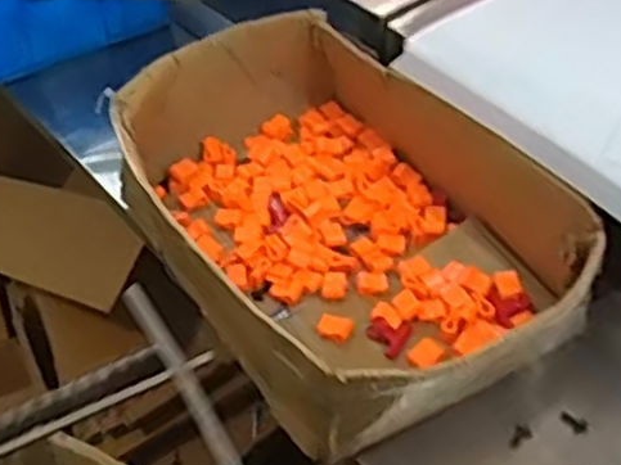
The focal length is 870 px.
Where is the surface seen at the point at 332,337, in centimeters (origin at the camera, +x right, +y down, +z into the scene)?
(1.9, 9.4, 79.6)

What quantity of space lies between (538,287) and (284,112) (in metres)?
0.35

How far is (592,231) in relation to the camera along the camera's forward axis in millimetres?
727

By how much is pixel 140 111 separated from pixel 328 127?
0.22 metres

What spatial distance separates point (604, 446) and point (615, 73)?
0.33 m

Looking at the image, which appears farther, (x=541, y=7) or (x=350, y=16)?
(x=350, y=16)

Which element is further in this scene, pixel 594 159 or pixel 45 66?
pixel 45 66

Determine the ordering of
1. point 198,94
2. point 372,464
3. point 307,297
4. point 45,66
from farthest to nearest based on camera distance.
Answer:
point 45,66
point 198,94
point 307,297
point 372,464

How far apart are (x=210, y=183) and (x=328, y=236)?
0.15 m

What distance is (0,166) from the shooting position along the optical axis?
4.489ft

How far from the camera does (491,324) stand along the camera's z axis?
2.601 ft

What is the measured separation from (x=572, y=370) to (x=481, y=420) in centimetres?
15.4

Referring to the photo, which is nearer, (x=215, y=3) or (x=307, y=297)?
(x=307, y=297)

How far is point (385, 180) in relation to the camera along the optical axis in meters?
0.92

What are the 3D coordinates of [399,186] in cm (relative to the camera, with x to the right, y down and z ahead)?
(9.0, -4.7, 91.8)

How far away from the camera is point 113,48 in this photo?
1.17 metres

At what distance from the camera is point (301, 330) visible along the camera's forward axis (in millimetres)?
808

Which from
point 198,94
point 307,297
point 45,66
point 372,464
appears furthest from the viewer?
point 45,66

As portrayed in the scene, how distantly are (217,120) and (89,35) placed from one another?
0.973 feet

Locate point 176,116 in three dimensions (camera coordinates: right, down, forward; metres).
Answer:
(-0.144, -0.126, 0.931)

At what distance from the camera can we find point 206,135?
0.96 m

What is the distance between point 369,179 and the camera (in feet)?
3.04

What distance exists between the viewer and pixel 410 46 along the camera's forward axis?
844mm
